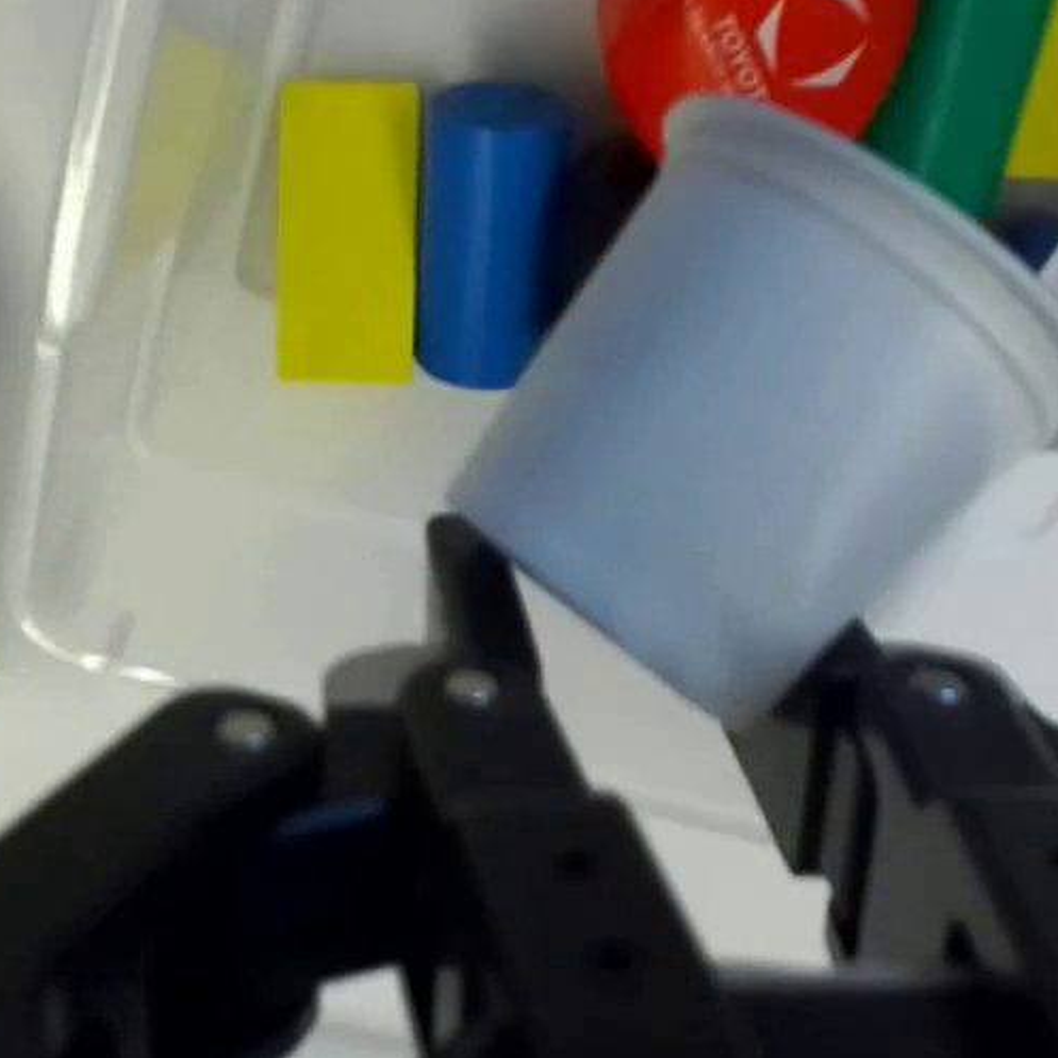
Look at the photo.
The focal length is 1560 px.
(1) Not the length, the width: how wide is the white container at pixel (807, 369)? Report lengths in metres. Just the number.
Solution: 0.048
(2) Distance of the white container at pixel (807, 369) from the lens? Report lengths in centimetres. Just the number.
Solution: 13.6
